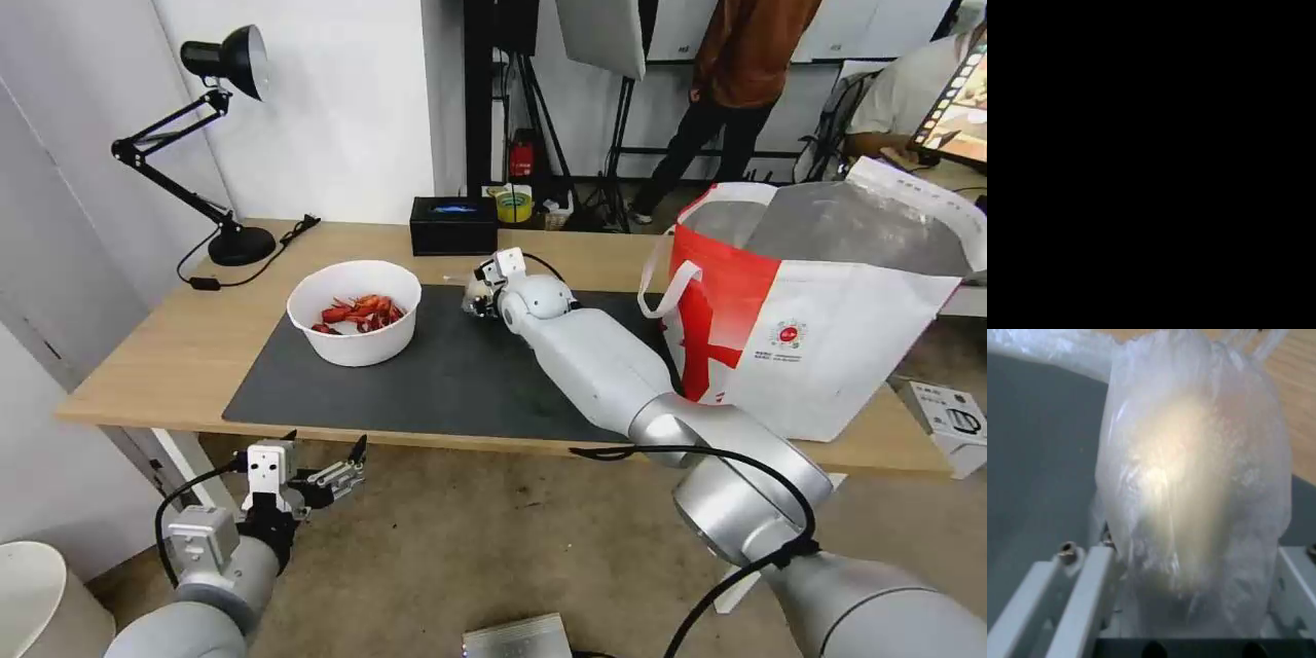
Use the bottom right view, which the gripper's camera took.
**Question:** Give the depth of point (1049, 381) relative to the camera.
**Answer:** about 0.173 meters

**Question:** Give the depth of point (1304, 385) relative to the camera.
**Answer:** about 0.189 meters

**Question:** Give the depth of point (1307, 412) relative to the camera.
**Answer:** about 0.177 meters

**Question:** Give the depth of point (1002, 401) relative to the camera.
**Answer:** about 0.162 meters

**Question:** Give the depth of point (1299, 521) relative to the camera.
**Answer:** about 0.135 meters

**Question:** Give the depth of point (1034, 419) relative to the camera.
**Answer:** about 0.158 meters

